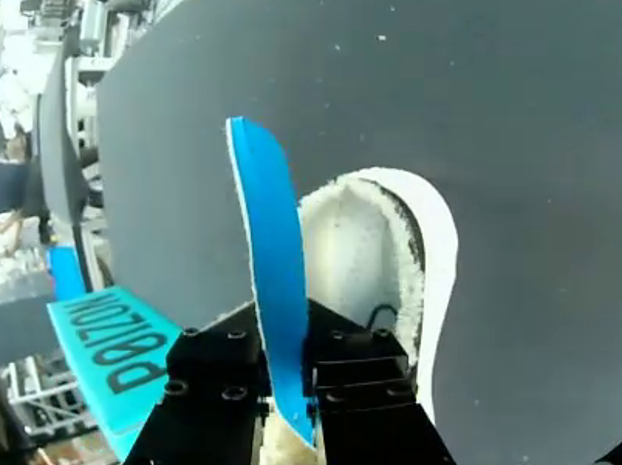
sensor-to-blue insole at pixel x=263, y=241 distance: 85 millimetres
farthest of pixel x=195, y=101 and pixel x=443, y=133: pixel x=195, y=101
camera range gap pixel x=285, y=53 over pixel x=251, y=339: 105 millimetres
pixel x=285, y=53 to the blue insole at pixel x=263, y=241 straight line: 165 millimetres
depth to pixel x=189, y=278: 345 millimetres
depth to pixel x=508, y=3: 106 millimetres
